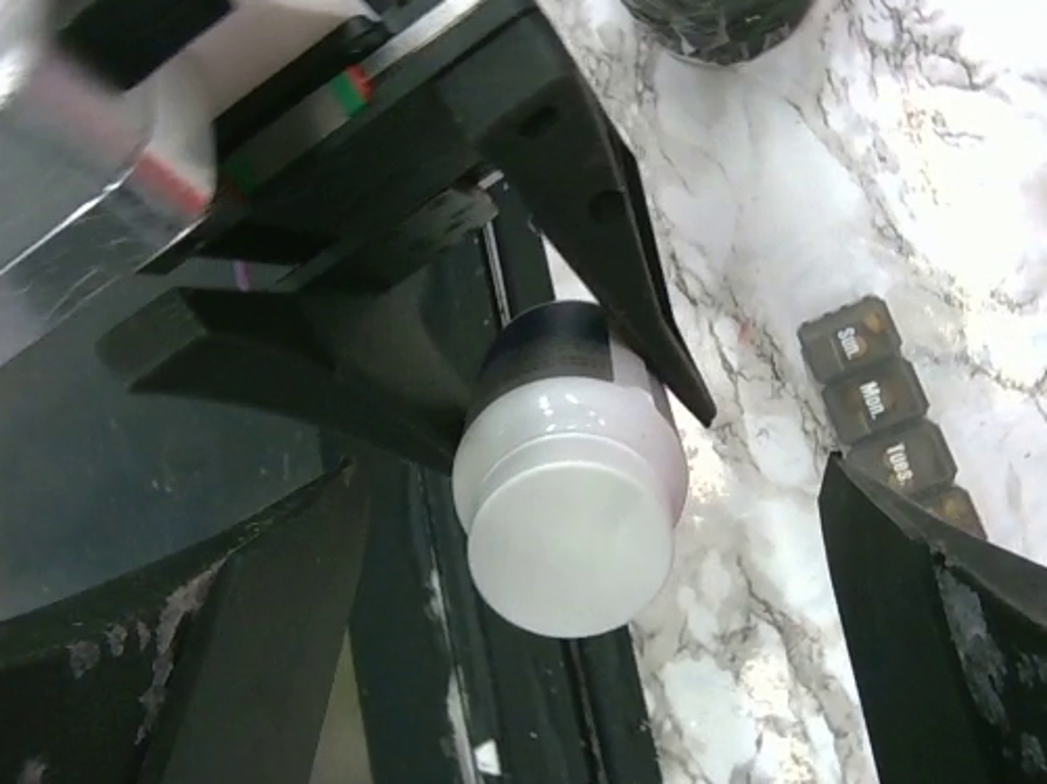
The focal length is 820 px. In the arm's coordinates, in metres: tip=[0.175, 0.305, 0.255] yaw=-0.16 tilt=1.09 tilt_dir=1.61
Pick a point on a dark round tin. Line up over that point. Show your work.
Dark round tin: pixel (719, 3)
Going straight down, the gripper lands at: (592, 482)
Offset right in the image ~ -0.013 m (measured in the arm's xy plane; from this camera angle, the point appears right of the landing spot)
Offset up in the image ~ 0.215 m
Image right, in the arm's axes = (cos(yaw), sin(yaw)) = (cos(-0.16), sin(-0.16)) = (0.987, -0.159)
Image up, in the arm's axes = (-sin(yaw), cos(yaw)) = (0.159, 0.987)
Move = offset right * image right + offset up * image up = -0.013 * (0.987, -0.159) + 0.215 * (0.159, 0.987) = (0.021, 0.214) m
Target = tip + move = (0.175, 0.305) + (0.021, 0.214) = (0.196, 0.519) m
Distance to move = sqrt(0.021**2 + 0.214**2) = 0.215 m
Lined up already (within 0.02 m)? 0.215 >= 0.02, so no
